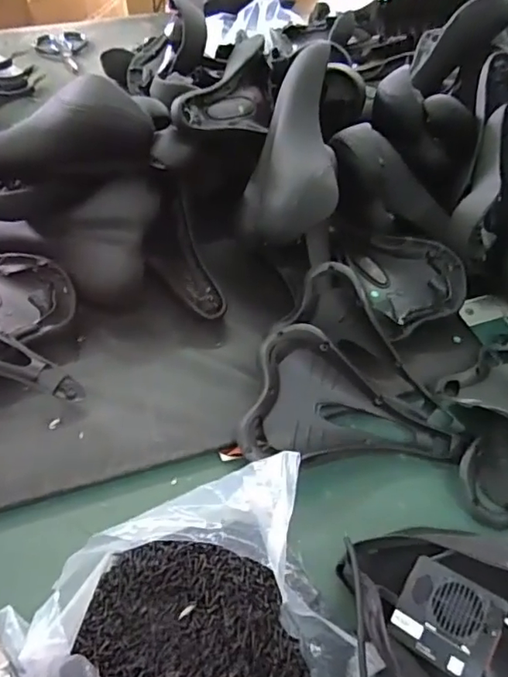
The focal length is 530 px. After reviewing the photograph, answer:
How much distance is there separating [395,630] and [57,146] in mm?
604

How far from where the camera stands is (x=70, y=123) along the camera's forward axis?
59.5 centimetres

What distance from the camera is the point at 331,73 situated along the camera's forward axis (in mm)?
754

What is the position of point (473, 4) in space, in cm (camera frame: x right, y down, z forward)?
(33.4, -50.8, 81.0)

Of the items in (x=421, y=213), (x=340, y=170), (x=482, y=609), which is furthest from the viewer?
(x=421, y=213)

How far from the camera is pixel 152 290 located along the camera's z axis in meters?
0.652

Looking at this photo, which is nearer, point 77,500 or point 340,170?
point 77,500

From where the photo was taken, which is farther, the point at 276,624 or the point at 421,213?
the point at 421,213

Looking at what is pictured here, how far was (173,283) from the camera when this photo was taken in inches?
26.23

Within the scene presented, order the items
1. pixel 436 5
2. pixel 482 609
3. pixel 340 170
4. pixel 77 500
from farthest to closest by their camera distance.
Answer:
1. pixel 436 5
2. pixel 340 170
3. pixel 77 500
4. pixel 482 609

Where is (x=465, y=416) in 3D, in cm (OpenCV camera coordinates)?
(23.4, 8.6, 59.1)

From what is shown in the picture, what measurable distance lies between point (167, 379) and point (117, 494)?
13.4 cm

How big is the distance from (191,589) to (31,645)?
0.138 meters

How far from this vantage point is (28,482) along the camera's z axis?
0.533 meters

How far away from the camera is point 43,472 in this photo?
0.539m

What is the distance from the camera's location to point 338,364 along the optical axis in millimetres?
570

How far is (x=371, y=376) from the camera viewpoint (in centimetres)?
60.3

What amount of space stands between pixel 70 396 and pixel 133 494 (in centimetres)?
12.4

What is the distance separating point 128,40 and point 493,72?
2.774 feet

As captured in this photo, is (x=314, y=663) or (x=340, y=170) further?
(x=340, y=170)

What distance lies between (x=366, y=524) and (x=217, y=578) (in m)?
0.164

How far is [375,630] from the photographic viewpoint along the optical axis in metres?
0.401

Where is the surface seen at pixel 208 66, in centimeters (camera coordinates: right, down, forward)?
(-6.9, -41.2, 80.7)
